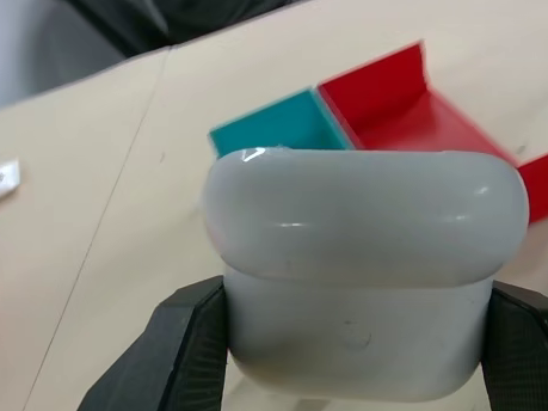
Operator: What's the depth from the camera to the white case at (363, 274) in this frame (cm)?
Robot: 8.0 cm
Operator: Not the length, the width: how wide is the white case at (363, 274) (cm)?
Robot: 4.9 cm
